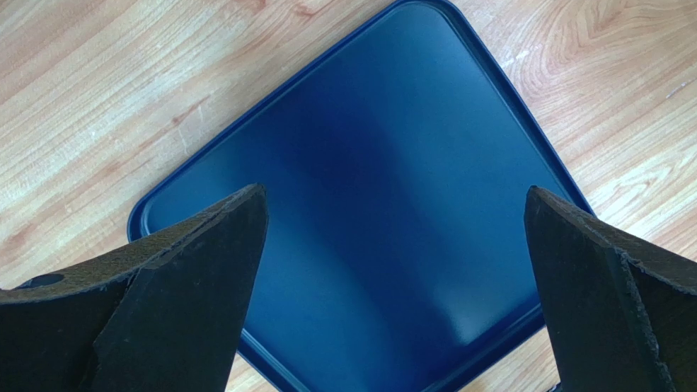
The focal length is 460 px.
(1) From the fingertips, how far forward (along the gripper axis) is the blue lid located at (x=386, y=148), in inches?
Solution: Roughly 2.4 inches.
